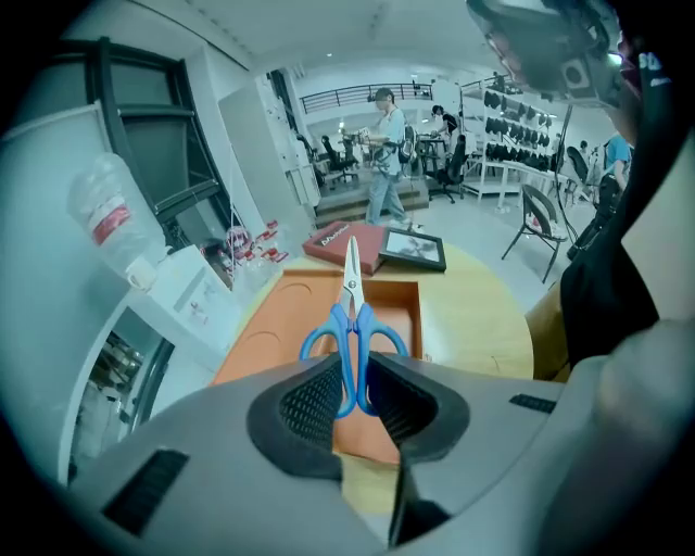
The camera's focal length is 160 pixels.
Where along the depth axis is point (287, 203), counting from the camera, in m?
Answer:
1.52 m.
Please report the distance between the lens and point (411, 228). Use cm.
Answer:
188 cm.
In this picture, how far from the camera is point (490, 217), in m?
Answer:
1.81 m.
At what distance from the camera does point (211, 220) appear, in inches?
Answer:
58 in.
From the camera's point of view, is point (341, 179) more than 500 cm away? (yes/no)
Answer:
No.
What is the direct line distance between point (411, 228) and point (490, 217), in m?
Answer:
1.24 m.
